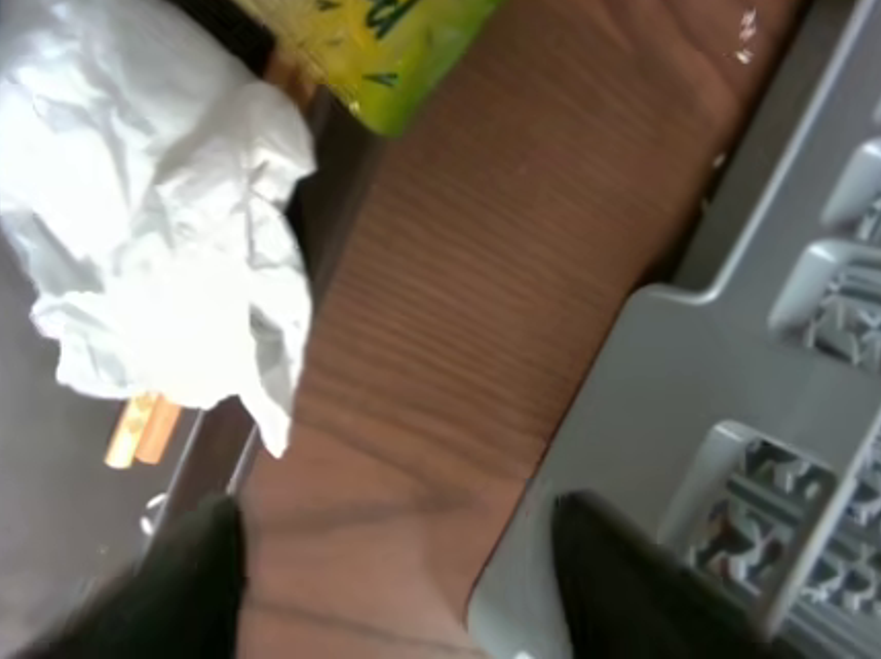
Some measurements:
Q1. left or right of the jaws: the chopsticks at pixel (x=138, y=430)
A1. Left

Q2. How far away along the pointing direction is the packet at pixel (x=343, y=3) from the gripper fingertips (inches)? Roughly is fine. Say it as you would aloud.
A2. Four inches

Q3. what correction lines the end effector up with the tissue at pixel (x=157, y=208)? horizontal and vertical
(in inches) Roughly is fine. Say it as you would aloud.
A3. Left by two inches / up by one inch

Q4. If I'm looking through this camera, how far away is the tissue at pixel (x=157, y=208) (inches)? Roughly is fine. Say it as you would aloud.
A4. Six inches

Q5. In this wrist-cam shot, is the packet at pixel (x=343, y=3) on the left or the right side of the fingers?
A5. Left

